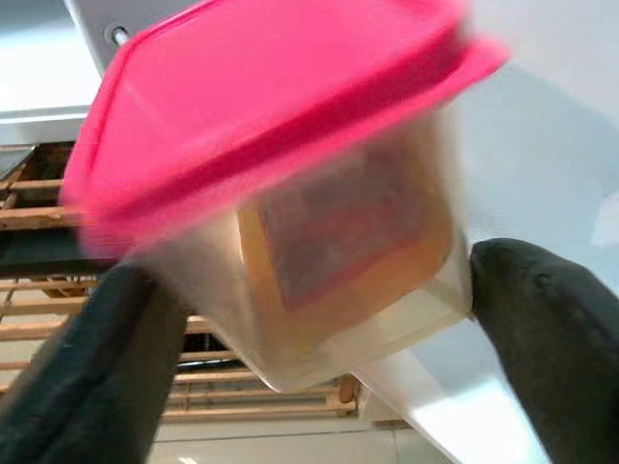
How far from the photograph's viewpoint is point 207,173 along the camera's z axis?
0.06m

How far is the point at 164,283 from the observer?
0.07 m

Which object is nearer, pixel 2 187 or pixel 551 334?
pixel 551 334

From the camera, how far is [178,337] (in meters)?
0.08

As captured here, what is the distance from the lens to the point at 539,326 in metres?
0.07

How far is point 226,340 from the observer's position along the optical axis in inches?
3.65

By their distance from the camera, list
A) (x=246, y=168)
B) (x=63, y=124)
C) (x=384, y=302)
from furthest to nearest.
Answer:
(x=63, y=124), (x=384, y=302), (x=246, y=168)

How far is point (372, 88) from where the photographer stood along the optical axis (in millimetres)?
63

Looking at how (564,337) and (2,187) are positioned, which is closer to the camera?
(564,337)

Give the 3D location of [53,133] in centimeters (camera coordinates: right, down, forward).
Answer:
(-17.2, -6.6, 28.0)

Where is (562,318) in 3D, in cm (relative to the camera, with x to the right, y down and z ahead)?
(4.0, 1.3, 6.8)

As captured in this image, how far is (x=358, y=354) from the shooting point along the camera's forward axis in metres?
0.10

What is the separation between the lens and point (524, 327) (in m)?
0.08

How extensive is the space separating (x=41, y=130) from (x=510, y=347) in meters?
0.31

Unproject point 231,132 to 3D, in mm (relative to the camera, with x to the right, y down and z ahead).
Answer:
(-11, -15, 62)

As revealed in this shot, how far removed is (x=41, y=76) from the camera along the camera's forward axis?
0.32 m

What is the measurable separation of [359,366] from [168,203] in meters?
0.07

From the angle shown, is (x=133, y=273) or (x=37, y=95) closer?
(x=133, y=273)

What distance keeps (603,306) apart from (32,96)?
1.191 ft

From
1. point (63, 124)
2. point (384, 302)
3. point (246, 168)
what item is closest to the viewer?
point (246, 168)

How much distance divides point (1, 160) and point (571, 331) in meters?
0.34
